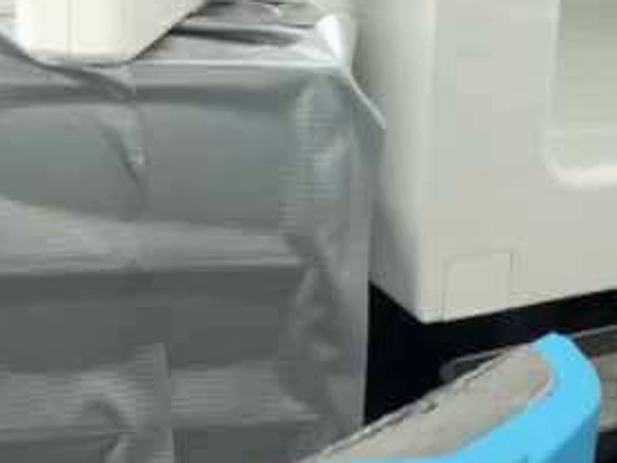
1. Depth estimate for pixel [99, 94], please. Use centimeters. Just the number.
18.2
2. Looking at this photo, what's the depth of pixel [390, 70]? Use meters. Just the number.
0.229
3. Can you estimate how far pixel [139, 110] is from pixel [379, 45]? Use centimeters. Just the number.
7.2
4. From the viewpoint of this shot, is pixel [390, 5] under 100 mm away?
no
